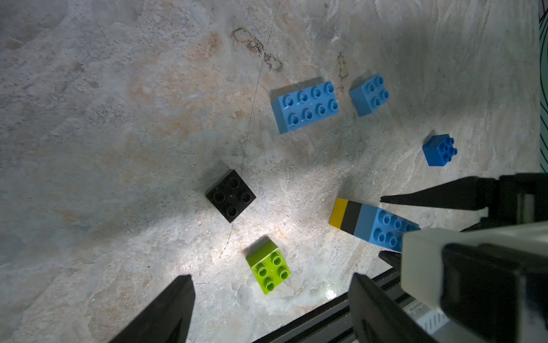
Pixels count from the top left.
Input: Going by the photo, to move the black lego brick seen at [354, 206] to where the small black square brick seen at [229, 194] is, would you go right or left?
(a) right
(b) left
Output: (b) left
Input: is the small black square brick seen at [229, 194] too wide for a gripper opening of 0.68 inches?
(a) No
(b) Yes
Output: (b) Yes
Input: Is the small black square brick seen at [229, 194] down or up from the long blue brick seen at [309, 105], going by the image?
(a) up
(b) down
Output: (b) down
